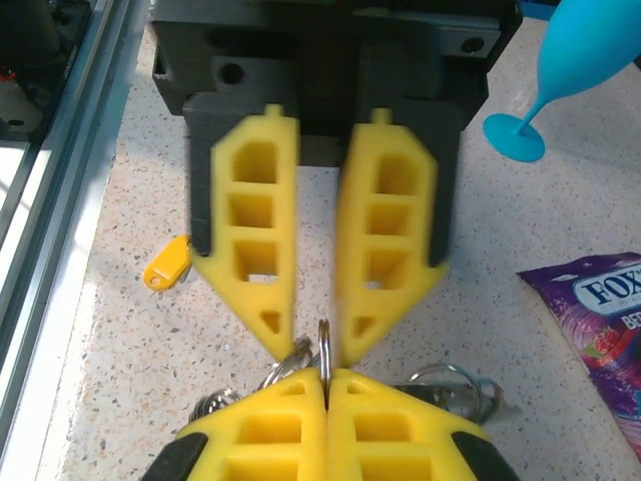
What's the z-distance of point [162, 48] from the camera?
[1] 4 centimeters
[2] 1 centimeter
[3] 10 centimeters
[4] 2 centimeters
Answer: 3
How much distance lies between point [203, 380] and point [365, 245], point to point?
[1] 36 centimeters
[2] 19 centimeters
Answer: 2
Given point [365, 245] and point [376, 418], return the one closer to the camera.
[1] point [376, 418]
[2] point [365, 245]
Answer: 1
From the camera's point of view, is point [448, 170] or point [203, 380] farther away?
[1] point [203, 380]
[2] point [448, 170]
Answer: 1
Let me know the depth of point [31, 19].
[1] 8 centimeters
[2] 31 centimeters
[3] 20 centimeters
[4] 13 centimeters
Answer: 2
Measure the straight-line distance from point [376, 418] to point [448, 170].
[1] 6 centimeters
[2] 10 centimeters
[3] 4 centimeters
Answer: 1
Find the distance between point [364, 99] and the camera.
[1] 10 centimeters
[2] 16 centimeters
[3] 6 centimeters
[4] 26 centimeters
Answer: 1
